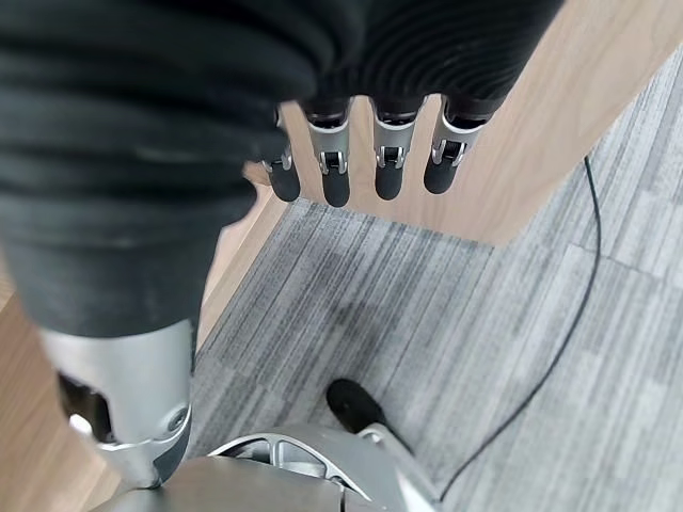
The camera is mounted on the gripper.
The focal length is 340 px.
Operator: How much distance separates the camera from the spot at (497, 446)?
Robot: I'd say 21.6 inches.
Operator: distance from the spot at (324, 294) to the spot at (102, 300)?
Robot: I get 23.5 inches.
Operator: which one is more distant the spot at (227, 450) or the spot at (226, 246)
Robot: It would be the spot at (226, 246).
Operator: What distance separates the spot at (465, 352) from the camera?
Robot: About 23.1 inches.
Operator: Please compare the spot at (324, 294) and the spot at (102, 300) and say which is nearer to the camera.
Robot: I'd say the spot at (102, 300).
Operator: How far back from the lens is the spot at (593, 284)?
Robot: Estimated at 23.0 inches.
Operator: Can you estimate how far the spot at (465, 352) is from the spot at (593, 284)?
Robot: ~9.8 inches
